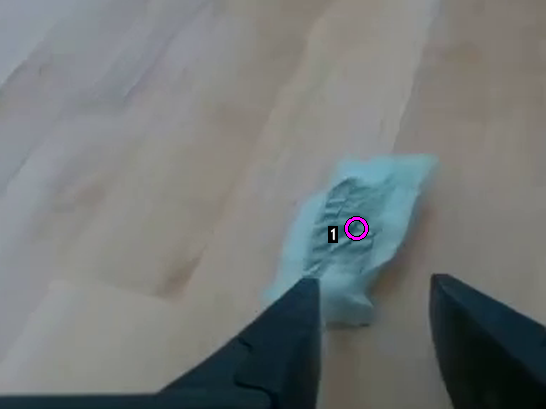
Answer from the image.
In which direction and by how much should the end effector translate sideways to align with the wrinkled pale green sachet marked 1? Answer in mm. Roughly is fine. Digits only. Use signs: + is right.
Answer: -3
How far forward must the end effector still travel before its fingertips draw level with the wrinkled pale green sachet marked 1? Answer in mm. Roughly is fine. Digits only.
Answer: 18
